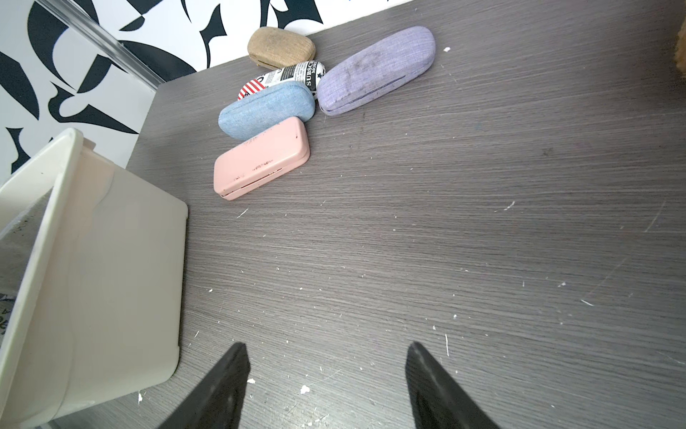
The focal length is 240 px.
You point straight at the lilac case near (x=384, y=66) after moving six centimetres to the right and eleven centimetres up.
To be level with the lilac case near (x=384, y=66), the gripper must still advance twenty-eight centimetres.
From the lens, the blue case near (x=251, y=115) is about thirty-six centimetres away.
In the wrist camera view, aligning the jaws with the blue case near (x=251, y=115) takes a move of twelve centimetres to the left and five centimetres up.
